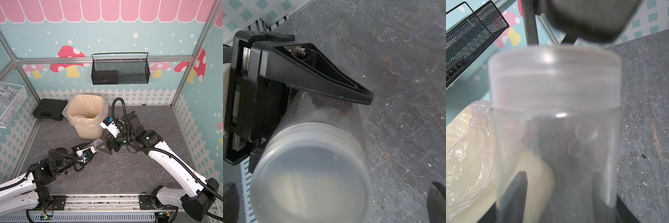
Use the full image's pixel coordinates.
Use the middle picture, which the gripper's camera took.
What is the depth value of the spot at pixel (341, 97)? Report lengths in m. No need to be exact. 0.15 meters
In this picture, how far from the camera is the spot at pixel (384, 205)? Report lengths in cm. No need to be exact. 37 centimeters
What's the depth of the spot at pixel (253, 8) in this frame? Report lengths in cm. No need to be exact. 65 centimeters
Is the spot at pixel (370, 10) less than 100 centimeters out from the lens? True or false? true
